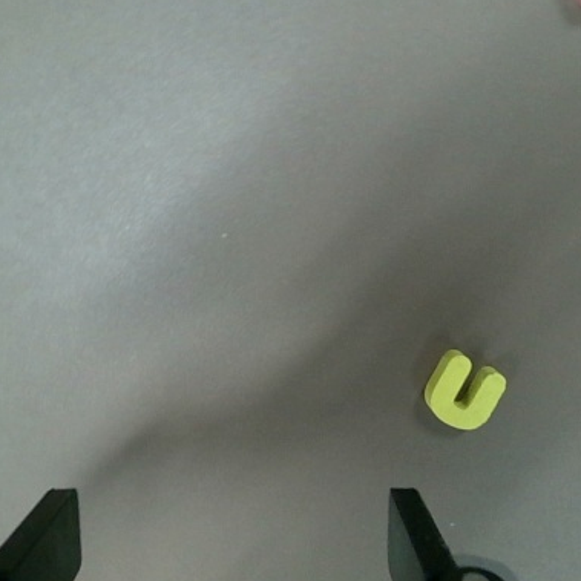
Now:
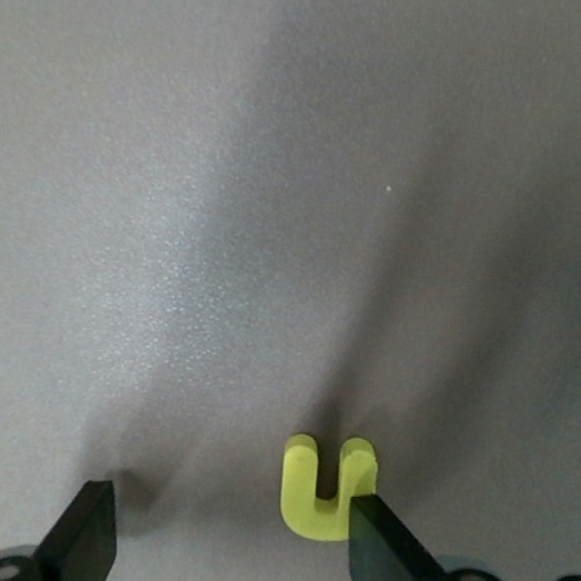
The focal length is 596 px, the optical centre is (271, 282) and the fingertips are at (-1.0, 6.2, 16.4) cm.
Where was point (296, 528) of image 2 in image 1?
[437, 410]
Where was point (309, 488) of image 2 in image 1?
[456, 387]
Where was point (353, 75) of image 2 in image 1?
out of view
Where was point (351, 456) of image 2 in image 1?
[494, 375]
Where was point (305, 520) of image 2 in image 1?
[445, 407]
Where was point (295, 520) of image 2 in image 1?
[438, 405]
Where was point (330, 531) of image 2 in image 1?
[457, 420]
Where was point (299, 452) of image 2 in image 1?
[460, 360]
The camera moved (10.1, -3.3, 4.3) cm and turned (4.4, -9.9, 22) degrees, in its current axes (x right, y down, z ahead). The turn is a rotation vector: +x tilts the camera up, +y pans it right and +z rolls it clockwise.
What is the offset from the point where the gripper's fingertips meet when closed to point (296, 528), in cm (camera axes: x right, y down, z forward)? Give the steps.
In image 1: (437, 410)
Lens distortion: small
With the camera's turn undone = (437, 410) rotated by (-4.4, 9.9, -22) degrees = (606, 370)
Disparity in x = 606 - 296 = 310 px
Pixels from centre = 606 - 271 = 335 px
Depth = (focal length * move right - pixels from centre * move ahead) / disparity = (596 * 10.1 - 335 * 4.3) / 310 = (6019.6 - 1440.5) / 310 = 4579.1 / 310 = 14.8 cm
Right of the camera = (x - centre x) * depth / focal length = (296 - 271) * 14.8 / 596 = 0.6 cm
Down from the camera = (y - centre y) * depth / focal length = (528 - 282) * 14.8 / 596 = 6.1 cm
Offset = (right, down, depth) - fingertips = (0.6, 6.1, 14.8) - (-1.0, 6.2, 16.4) = (1.6, -0.1, -1.6) cm
Between the fingers? yes
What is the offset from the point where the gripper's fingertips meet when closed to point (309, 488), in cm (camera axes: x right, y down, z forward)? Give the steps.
In image 1: (456, 387)
Lens distortion: small
With the camera's turn undone = (456, 387) rotated by (-4.4, 9.9, -22) degrees = (616, 339)
Disparity in x = 616 - 309 = 307 px
Pixels from centre = 616 - 271 = 345 px
Depth = (focal length * move right - pixels from centre * move ahead) / disparity = (596 * 10.1 - 345 * 4.3) / 307 = (6019.6 - 1483.5) / 307 = 4536.1 / 307 = 14.8 cm
Right of the camera = (x - centre x) * depth / focal length = (309 - 271) * 14.8 / 596 = 0.9 cm
Down from the camera = (y - centre y) * depth / focal length = (488 - 282) * 14.8 / 596 = 5.1 cm
Offset = (right, down, depth) - fingertips = (0.9, 5.1, 14.8) - (-1.0, 6.2, 16.4) = (1.9, -1.1, -1.6) cm
Between the fingers? maybe
